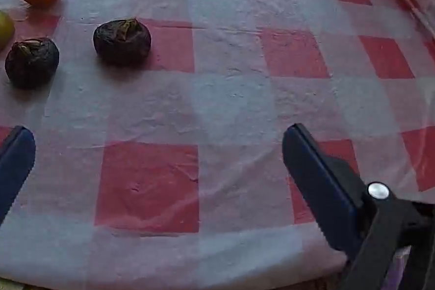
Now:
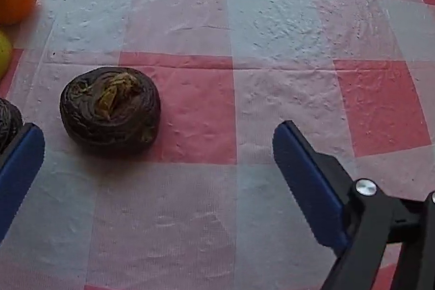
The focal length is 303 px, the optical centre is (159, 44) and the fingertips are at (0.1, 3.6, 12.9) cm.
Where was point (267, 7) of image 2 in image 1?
out of view
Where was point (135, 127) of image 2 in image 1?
[137, 45]
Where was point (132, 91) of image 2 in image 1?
[137, 27]
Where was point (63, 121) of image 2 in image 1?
[95, 44]
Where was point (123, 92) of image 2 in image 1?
[133, 27]
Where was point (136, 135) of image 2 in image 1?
[137, 49]
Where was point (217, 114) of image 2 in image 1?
[182, 48]
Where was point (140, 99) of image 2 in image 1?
[141, 33]
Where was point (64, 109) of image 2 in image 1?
[97, 37]
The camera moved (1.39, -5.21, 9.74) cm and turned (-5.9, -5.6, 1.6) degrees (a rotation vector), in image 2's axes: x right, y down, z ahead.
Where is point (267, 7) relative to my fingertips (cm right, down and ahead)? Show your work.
In image 1: out of view, so can't triangulate
Estimated depth ≈ 17.0 cm
Right of the camera ≈ 6.4 cm
Down from the camera ≈ -2.2 cm
From the fingertips = (right, down, depth) − fingertips = (6.4, -2.2, 17.0) − (0.1, 3.6, 12.9) = (6.3, -5.8, 4.1) cm
Would the fingertips close on that exact spot? no
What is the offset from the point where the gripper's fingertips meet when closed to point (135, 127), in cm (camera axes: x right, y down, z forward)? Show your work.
In image 1: (137, 45)
Lens distortion: small
Corrected for the turn = (137, 45) rotated by (5.9, 5.6, -1.6) degrees = (166, 14)
Disparity in y = 14 − 127 = -113 px
Pixels from centre = 14 − 44 = -30 px
Depth = (focal length × move down − pixels from centre × move ahead) ÷ disparity = (303 × (-5.21) − (-30) × 9.74) ÷ (-113) = (-1578.63 − (-292.2)) ÷ (-113) = -1286.43 ÷ (-113) = 11.4 cm
Right of the camera = (x − centre x) × depth ÷ focal length = (135 − 159) × 11.4 ÷ 303 = -0.9 cm
Down from the camera = (y − centre y) × depth ÷ focal length = (127 − 44) × 11.4 ÷ 303 = 3.1 cm
From the fingertips = (right, down, depth) − fingertips = (-0.9, 3.1, 11.4) − (0.1, 3.6, 12.9) = (-1.0, -0.5, -1.5) cm
Would the fingertips close on that exact spot? yes
